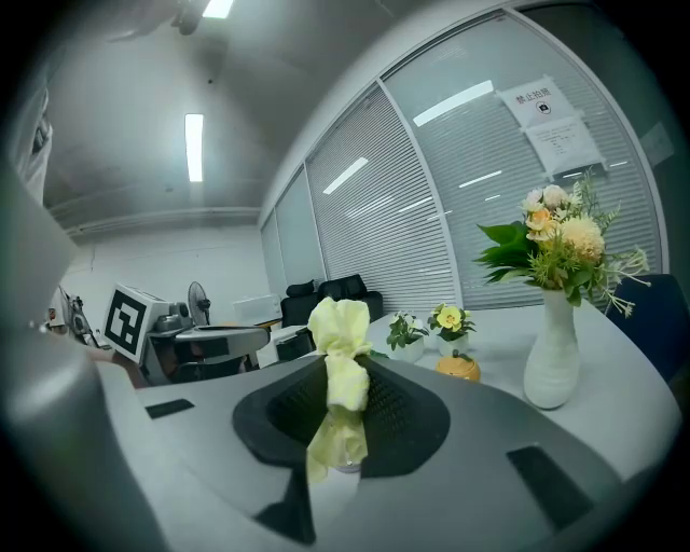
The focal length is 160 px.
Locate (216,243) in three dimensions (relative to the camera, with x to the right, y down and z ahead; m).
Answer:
(-2.614, -0.662, 2.849)

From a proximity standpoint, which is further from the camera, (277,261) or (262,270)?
(262,270)

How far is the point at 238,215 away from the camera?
3.064 metres

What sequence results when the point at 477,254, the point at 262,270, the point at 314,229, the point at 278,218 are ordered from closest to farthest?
1. the point at 477,254
2. the point at 314,229
3. the point at 278,218
4. the point at 262,270

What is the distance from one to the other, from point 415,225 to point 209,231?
12.396 ft

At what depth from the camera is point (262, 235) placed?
10.936 feet

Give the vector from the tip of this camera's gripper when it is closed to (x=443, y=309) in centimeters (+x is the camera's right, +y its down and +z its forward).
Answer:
(26.8, 3.7, 26.6)

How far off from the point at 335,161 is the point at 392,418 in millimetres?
1631

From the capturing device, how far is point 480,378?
243mm

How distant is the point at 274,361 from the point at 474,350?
1.133 meters

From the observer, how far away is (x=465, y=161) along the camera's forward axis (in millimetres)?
578

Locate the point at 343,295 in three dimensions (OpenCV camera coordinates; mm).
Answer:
(9, 151, 1156)

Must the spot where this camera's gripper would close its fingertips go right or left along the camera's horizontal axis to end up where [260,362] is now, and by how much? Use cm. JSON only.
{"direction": "left", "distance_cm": 62.7}

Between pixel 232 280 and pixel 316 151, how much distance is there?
2.852 meters

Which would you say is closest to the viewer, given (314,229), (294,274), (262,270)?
(314,229)

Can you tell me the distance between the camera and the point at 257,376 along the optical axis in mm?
65

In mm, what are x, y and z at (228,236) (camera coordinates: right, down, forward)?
(-2432, -818, 3005)

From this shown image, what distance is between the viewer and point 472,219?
2.038 feet

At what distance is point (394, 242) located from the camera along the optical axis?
0.971m

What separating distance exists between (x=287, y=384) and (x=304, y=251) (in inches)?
74.26

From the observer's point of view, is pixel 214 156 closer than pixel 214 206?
Yes

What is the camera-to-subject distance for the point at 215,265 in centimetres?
279.2

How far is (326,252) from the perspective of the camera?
155.1 centimetres

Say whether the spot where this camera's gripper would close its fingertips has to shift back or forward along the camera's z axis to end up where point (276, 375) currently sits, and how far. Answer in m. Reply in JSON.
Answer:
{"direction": "back", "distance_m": 0.038}

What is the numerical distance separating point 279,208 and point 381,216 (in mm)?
1965

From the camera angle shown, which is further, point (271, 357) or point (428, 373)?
point (271, 357)

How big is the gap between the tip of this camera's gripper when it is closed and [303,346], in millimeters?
1127
